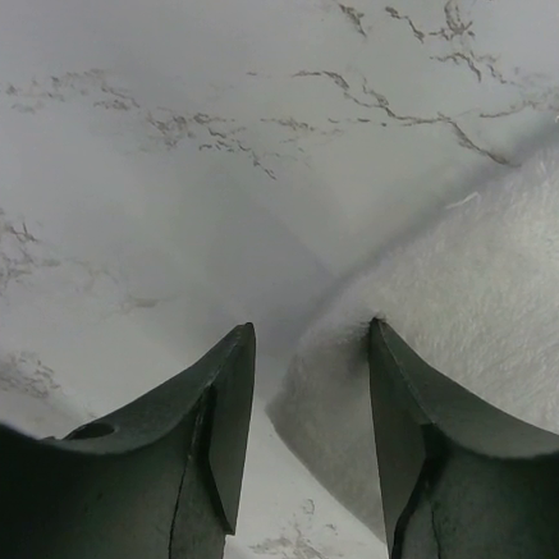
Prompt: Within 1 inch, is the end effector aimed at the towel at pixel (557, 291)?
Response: no

